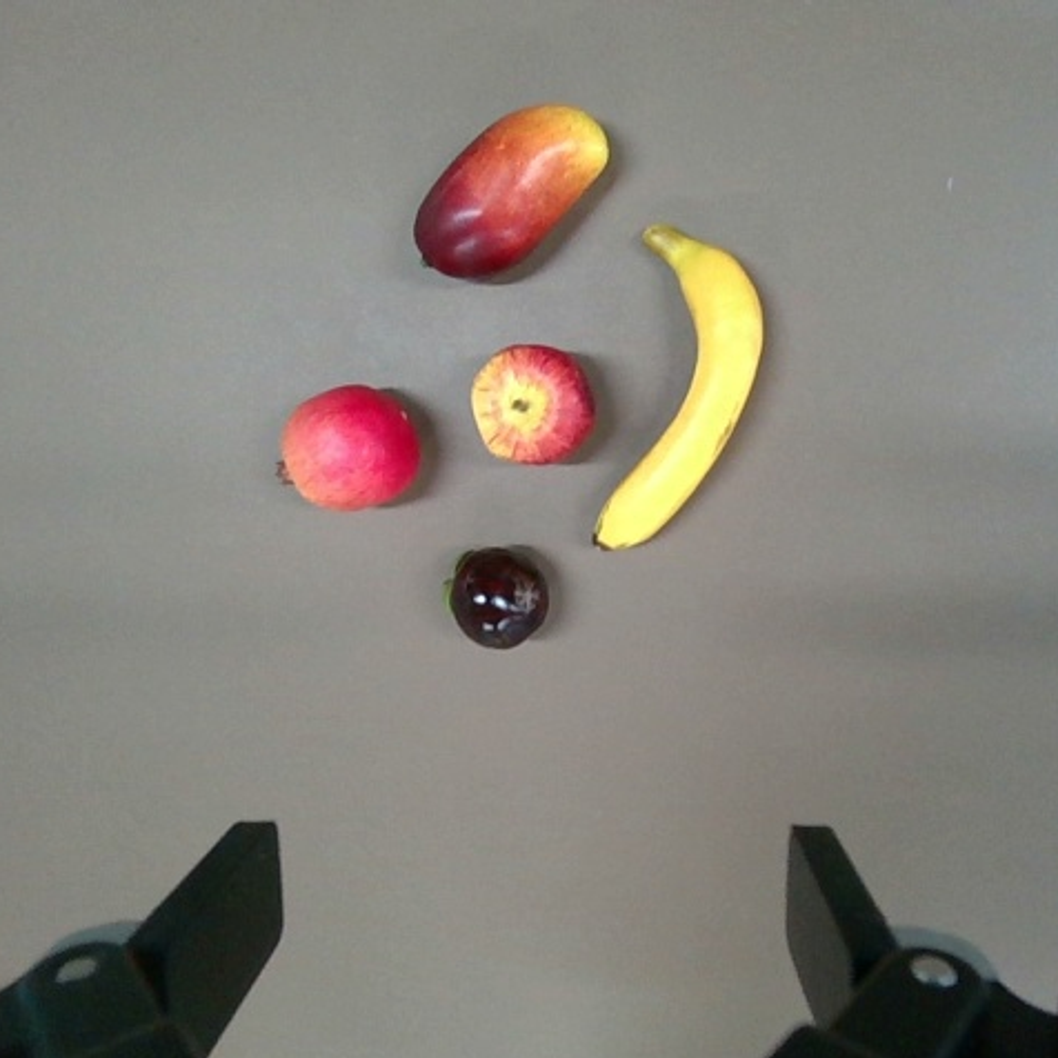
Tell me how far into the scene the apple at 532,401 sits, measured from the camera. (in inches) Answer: 18.7
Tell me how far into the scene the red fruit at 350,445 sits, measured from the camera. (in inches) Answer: 19.4
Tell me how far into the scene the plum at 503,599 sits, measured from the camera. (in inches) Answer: 20.1
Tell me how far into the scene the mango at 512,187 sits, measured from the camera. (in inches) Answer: 18.4
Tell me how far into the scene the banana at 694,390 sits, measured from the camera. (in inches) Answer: 19.3
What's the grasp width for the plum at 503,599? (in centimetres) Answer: 6.0
